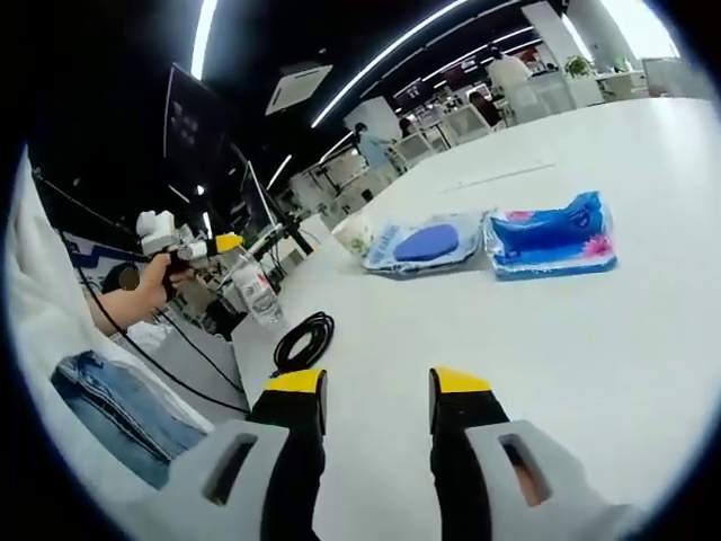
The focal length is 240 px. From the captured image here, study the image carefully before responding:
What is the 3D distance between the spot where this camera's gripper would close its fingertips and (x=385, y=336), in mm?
117

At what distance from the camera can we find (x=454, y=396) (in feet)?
0.26

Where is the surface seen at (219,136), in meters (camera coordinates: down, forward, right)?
(-0.415, 0.576, -0.505)

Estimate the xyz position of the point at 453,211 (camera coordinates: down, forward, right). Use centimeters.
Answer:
(-9.3, 40.4, 14.5)

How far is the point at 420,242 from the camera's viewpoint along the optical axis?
345 mm

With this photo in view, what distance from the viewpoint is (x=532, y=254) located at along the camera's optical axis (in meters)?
0.20

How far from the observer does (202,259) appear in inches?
12.25

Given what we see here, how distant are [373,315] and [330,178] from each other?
5145 mm

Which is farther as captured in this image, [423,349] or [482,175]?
[482,175]

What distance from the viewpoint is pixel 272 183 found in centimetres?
491.2

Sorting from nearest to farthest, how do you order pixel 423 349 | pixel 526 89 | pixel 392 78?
pixel 423 349 → pixel 526 89 → pixel 392 78

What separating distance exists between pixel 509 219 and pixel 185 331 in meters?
0.69

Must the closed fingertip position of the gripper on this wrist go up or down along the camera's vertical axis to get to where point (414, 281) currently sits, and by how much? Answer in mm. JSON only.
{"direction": "up", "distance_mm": 32}

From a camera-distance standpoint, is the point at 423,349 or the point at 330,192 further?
the point at 330,192

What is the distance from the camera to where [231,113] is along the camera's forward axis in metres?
0.49

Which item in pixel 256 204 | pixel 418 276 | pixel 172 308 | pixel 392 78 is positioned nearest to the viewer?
pixel 418 276

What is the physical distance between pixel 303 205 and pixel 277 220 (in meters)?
4.51

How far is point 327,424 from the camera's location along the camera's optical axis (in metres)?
0.18

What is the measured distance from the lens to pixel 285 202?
5.01m

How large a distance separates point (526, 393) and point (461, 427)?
0.09 meters

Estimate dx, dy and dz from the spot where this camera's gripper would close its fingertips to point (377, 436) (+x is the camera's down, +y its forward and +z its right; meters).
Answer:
(0.076, 0.017, -0.007)

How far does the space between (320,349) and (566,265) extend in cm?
28.5

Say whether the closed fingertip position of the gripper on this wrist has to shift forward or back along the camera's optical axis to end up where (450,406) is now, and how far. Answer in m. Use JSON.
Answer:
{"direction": "back", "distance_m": 0.054}

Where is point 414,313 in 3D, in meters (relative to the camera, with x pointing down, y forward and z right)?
(0.054, 0.247, 0.044)

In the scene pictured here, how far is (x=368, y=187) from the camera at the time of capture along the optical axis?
479.4cm

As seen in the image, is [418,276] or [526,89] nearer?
[418,276]

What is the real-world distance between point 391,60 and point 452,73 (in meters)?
2.38
